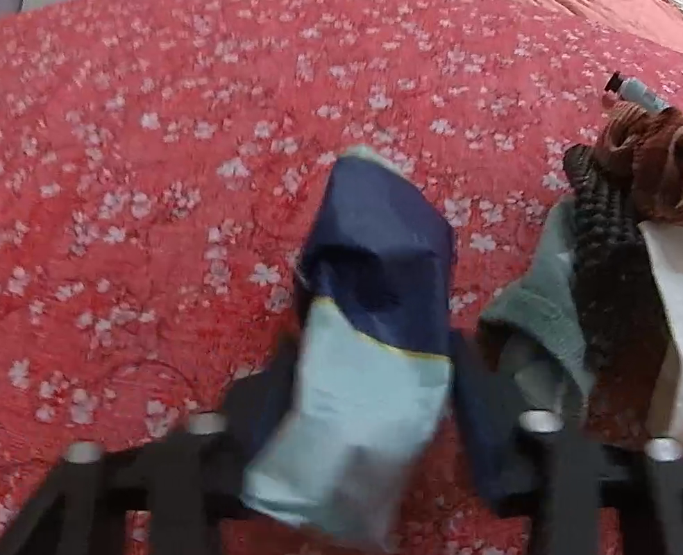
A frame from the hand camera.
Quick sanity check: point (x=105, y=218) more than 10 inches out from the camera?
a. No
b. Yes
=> a
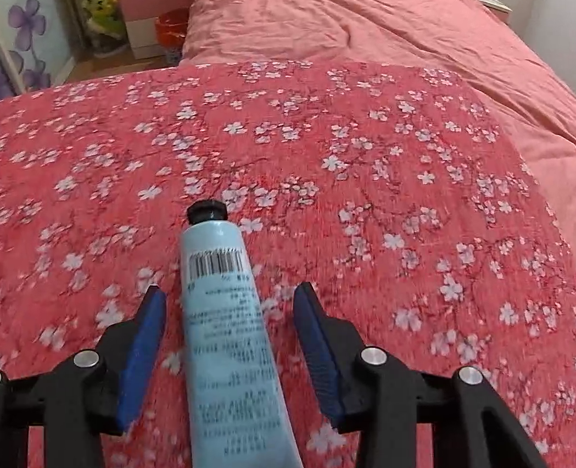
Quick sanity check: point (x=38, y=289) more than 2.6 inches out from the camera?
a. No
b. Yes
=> b
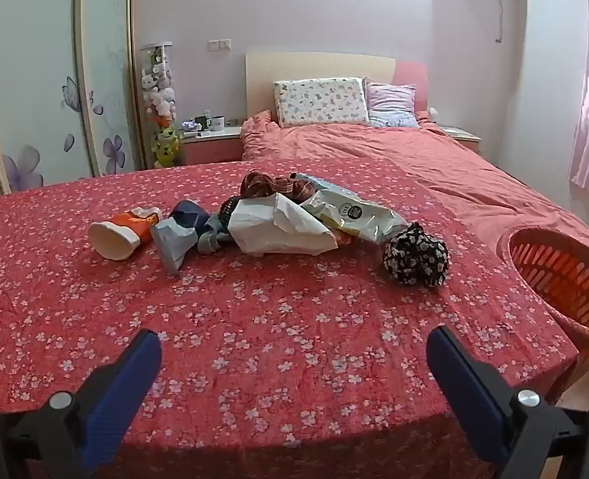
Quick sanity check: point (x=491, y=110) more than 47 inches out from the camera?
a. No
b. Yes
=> b
